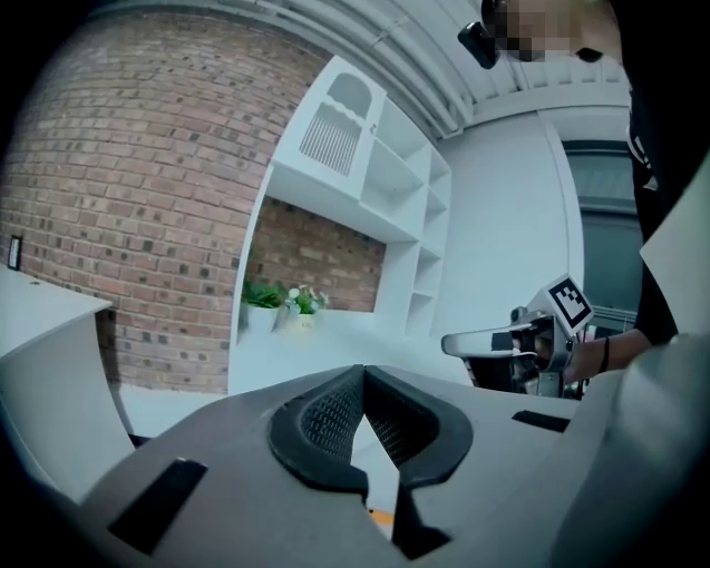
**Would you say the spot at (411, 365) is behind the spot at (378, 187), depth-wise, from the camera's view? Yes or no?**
No.

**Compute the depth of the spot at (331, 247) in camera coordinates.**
The spot at (331, 247) sits about 34 in away.

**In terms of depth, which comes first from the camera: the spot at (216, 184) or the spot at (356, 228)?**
The nearer one is the spot at (216, 184).

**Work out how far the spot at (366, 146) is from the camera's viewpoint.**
That's 21 in.

